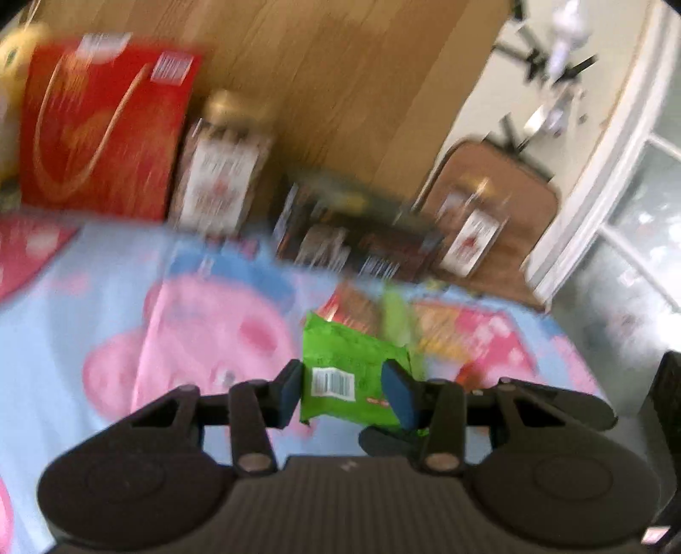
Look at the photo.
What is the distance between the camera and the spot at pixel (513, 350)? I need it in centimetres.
around 40 centimetres
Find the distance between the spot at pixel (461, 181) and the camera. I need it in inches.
around 18 inches
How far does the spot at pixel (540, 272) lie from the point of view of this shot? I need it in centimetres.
around 69 centimetres
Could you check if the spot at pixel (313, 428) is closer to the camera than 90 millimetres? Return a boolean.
false
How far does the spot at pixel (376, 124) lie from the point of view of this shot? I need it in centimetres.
around 43 centimetres
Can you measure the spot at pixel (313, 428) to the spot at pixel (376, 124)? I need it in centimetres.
around 42 centimetres
